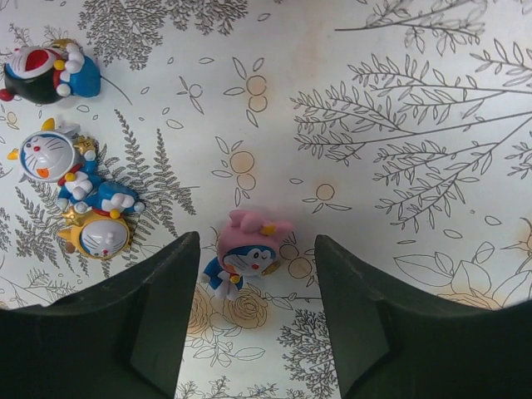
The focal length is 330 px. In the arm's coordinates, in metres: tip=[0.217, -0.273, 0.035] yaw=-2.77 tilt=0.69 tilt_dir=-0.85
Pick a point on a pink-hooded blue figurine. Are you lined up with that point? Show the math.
Pink-hooded blue figurine: at (245, 254)
Spot straight below the gripper: (256, 241)
Error right in the picture ≈ -0.002 m
Error up in the picture ≈ -0.003 m
Picture right, in the arm's axes = (cos(yaw), sin(yaw)) = (cos(-2.77), sin(-2.77)) = (-0.932, -0.363)
Picture up, in the arm's axes = (-sin(yaw), cos(yaw)) = (0.363, -0.932)
Move = error right × picture right + error up × picture up = -0.002 × (-0.932, -0.363) + (-0.003) × (0.363, -0.932) = (0.001, 0.004) m
New position = tip + move = (0.217, -0.273) + (0.001, 0.004) = (0.218, -0.269) m
Length of the move = √(0.001² + 0.004²) = 0.004 m
Lined up (within 0.02 m)? 0.004 < 0.02, so yes
